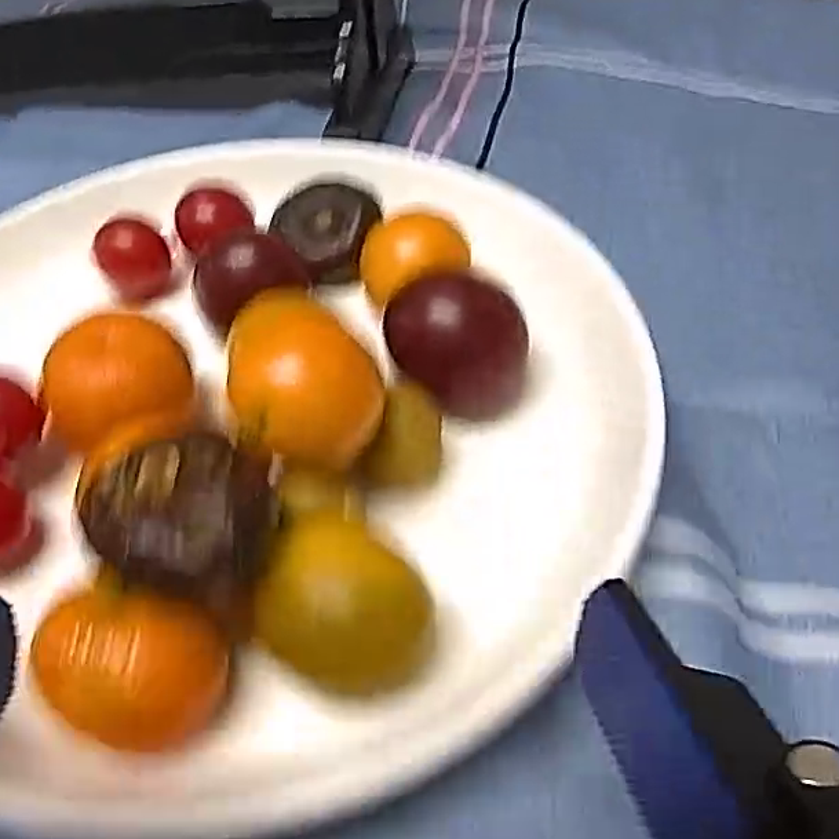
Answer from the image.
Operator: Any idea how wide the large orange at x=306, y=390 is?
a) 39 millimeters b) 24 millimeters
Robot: a
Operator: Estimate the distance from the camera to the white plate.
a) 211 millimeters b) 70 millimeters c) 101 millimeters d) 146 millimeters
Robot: a
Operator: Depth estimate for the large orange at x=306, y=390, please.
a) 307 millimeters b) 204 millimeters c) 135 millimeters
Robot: b
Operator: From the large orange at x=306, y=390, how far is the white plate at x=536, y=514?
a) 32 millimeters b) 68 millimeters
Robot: b
